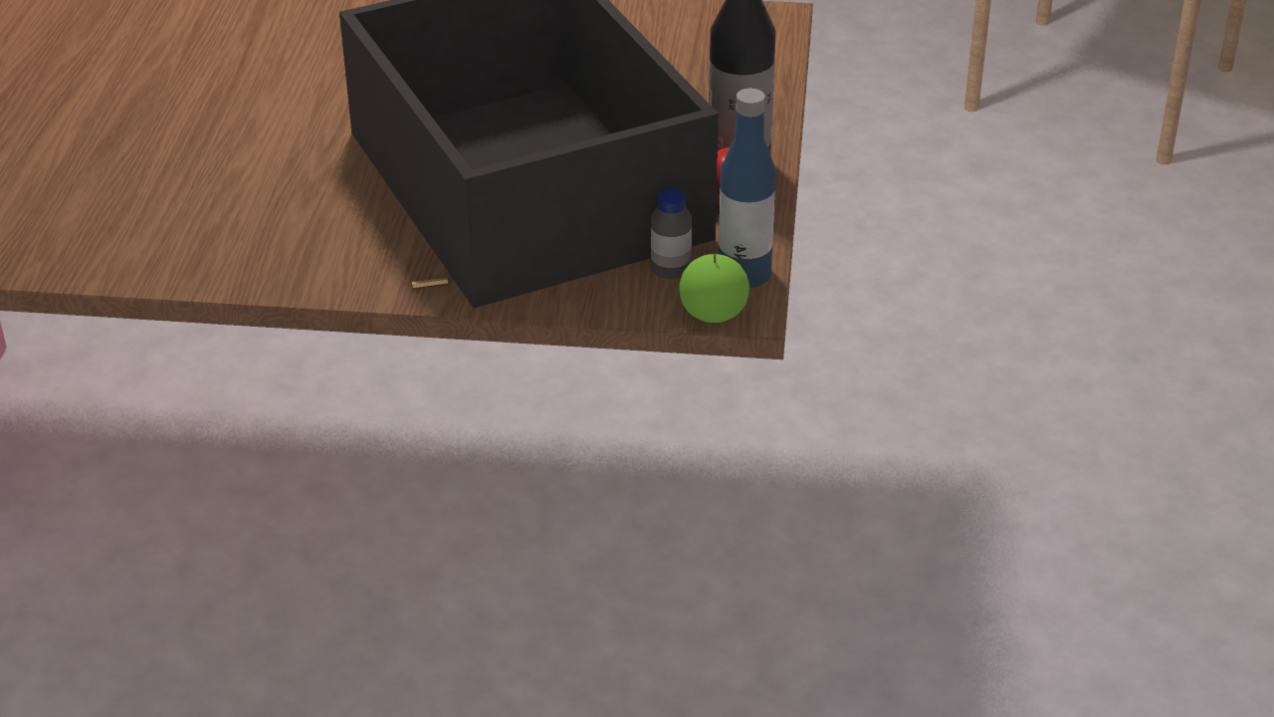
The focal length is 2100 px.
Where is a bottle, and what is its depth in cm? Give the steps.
Position in the image: (747, 192)
Opposite edges: (720, 187), (774, 188)
Apparent size = sqrt((774 - 720)**2 + (188 - 187)**2) = 54 px
True size ~ 5.9 cm
Depth = focal length * true size / apparent size = 2100 * 5.9 / 54 = 229.4 cm
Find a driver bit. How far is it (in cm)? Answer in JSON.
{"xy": [429, 283], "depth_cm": 234.4}
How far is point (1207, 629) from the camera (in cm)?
293.5
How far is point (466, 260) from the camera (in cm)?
229.1
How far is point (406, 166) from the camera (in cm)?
240.9
